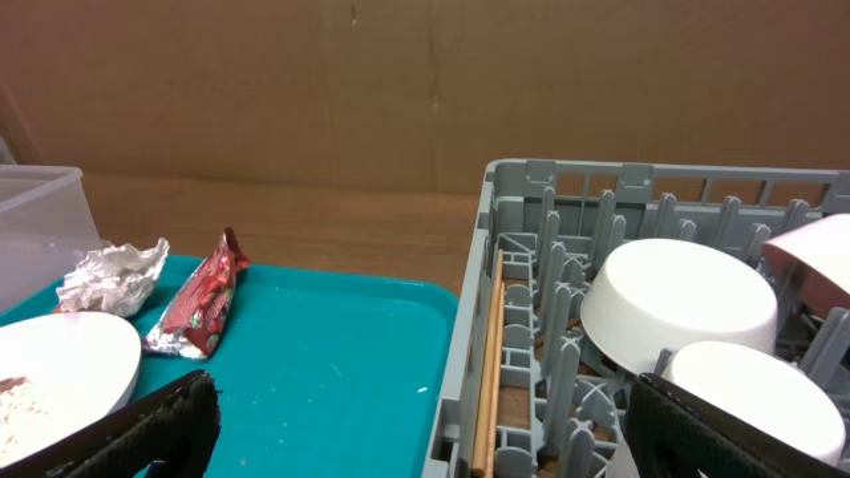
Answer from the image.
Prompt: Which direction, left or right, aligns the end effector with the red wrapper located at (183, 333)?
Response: left

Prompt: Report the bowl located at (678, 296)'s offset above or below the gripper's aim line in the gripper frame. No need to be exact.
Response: down 68 mm

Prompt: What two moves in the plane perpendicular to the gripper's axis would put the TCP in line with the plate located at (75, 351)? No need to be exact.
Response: left 278 mm / down 154 mm

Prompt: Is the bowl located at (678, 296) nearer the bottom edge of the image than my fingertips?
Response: no

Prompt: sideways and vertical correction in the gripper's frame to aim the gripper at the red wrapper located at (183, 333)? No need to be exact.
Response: left 184 mm / down 134 mm

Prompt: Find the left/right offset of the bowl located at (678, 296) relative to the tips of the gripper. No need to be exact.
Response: right 153 mm

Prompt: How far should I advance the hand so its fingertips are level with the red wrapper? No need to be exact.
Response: ~196 mm

